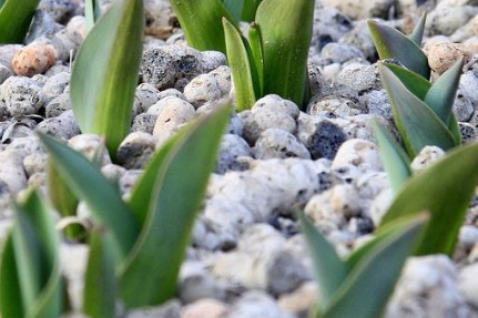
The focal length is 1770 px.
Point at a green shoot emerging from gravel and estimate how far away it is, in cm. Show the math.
Location: (145, 218)
Opposite edges: (92, 316), (225, 105)
Size in the image = sqrt((225 - 92)**2 + (316 - 105)**2) = 249 px
Actual size ~ 8.0 cm
Distance from the camera = focal length * actual size / size in the image = 1770 * 8.0 / 249 = 56.9 cm
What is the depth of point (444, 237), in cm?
60.9
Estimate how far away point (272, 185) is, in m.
0.646
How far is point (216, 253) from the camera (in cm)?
60.8
